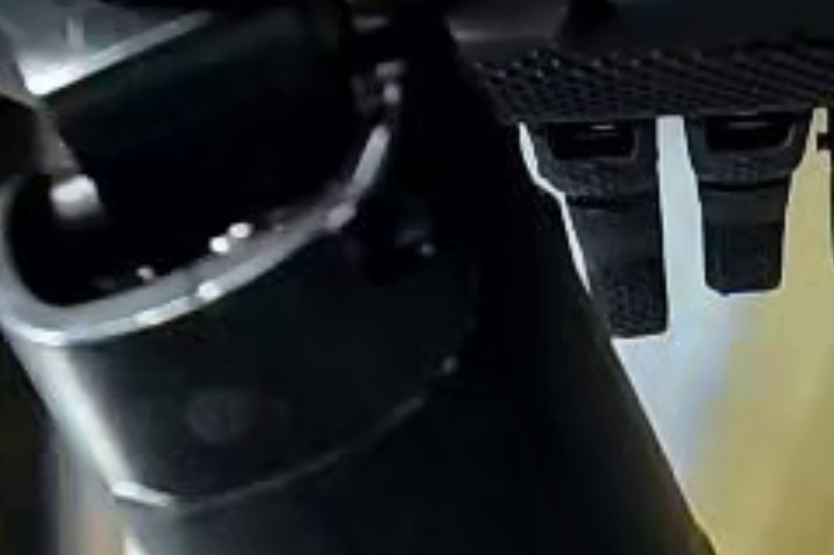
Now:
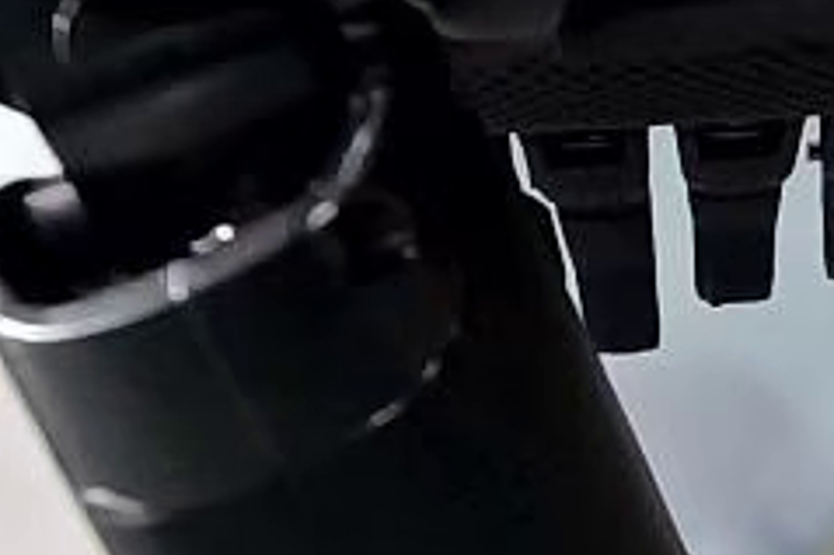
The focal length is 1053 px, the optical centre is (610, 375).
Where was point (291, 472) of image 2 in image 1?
on the gripper
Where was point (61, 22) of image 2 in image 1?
on the gripper
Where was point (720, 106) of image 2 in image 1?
on the gripper
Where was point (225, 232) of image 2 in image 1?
on the gripper
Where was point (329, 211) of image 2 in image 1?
on the gripper
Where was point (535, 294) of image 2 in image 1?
on the gripper
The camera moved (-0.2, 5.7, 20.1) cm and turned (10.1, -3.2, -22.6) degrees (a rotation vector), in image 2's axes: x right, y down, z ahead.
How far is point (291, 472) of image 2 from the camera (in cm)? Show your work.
In image 1: it moves with the camera, so can't triangulate
Estimated depth ≈ 5.8 cm
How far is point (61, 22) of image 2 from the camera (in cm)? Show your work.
In image 1: it moves with the camera, so can't triangulate
Estimated depth ≈ 5.4 cm
